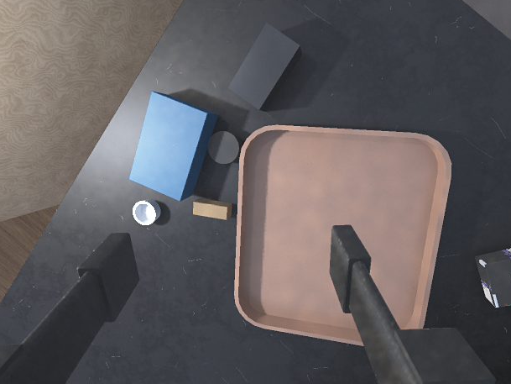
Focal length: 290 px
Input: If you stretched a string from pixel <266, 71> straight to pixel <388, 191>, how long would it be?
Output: 232 mm
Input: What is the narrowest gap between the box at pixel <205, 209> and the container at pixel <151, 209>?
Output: 65 mm
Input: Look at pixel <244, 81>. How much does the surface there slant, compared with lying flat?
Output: 0°
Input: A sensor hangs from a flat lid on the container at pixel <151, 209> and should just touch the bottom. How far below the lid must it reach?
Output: 14 mm
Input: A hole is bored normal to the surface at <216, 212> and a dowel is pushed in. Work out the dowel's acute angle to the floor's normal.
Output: 0°
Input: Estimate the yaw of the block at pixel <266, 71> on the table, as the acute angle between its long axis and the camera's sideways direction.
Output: 56°
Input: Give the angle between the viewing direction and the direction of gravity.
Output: 18°
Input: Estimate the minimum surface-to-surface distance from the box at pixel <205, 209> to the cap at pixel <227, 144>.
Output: 63 mm
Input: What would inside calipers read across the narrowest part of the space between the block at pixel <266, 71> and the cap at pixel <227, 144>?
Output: 51 mm
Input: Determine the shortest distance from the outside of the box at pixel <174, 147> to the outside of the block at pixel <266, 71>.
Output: 43 mm
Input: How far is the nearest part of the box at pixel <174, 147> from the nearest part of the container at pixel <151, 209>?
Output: 33 mm
